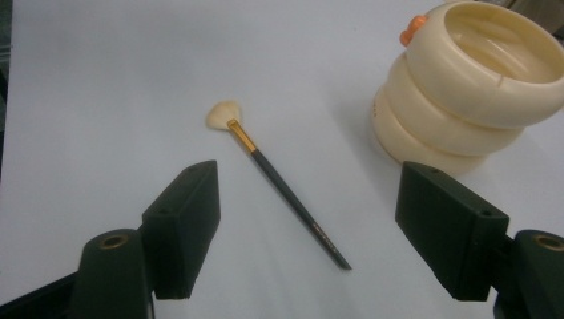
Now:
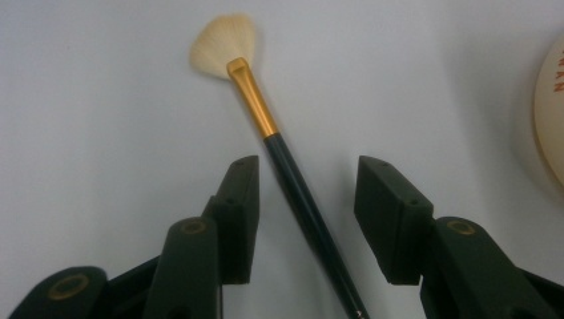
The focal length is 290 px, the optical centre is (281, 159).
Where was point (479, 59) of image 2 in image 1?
[348, 112]
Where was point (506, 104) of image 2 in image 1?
[364, 130]
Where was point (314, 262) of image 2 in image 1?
[287, 211]
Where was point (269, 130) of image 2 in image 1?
[252, 147]
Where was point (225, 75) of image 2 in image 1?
[226, 127]
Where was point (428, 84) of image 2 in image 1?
[327, 125]
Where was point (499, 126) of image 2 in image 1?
[364, 140]
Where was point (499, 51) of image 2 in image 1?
[356, 109]
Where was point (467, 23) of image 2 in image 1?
[339, 98]
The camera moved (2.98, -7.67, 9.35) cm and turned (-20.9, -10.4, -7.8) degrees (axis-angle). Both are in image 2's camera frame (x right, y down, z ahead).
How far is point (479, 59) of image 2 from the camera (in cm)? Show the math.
Same point in image 1: (348, 112)
Lens distortion: small
Without the rotation = (348, 112) rotated by (20.9, 10.4, 7.8) degrees = (436, -1)
Shift in y = -1 - 59 = -60 px
Pixels from centre = -1 - 159 = -160 px
Depth = (focal length · move down - pixels from centre · move ahead) / shift = (290 · (-7.67) - (-160) · 9.35) / (-60) = (-2224.3 - (-1496)) / (-60) = -728.3 / (-60) = 12.1 cm
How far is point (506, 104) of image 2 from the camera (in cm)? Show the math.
Same point in image 1: (364, 130)
Lens distortion: small
Without the rotation = (364, 130) rotated by (20.9, 10.4, 7.8) degrees = (450, 25)
Shift in y = 25 - 104 = -79 px
Pixels from centre = 25 - 159 = -134 px
Depth = (focal length · move down - pixels from centre · move ahead) / shift = (290 · (-7.67) - (-134) · 9.35) / (-79) = (-2224.3 - (-1252.9)) / (-79) = -971.4 / (-79) = 12.3 cm
